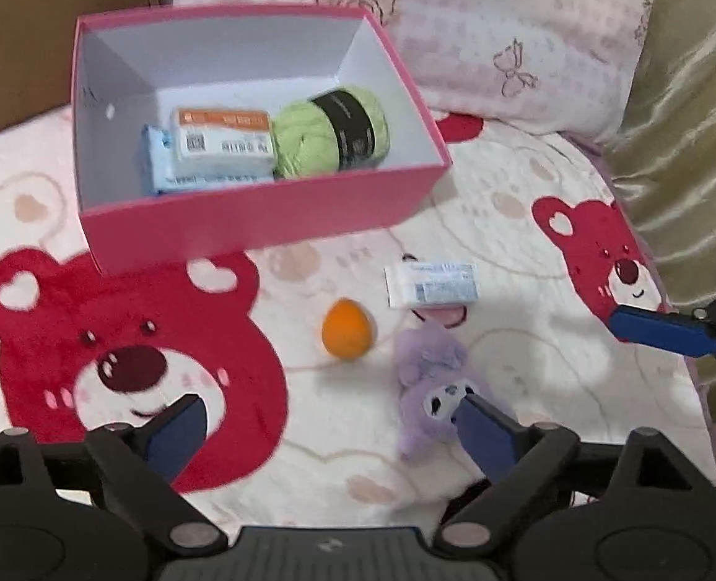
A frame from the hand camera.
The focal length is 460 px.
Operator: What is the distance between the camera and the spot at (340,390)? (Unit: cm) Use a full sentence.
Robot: The spot at (340,390) is at a depth of 36.9 centimetres.
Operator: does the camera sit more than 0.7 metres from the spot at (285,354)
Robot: no
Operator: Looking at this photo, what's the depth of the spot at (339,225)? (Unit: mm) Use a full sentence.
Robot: The depth of the spot at (339,225) is 406 millimetres.
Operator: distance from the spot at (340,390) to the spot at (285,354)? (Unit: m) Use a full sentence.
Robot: In the real scene, the spot at (340,390) and the spot at (285,354) are separated by 0.053 metres, point to point.
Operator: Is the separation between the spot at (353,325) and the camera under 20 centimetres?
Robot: no
